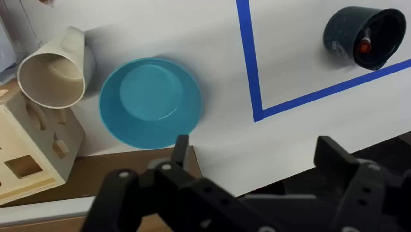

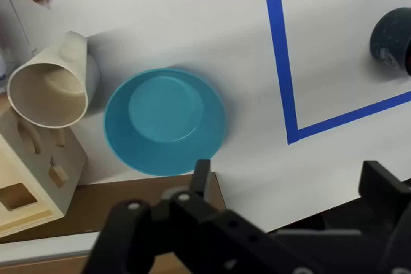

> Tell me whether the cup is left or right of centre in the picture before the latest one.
left
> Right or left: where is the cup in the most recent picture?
left
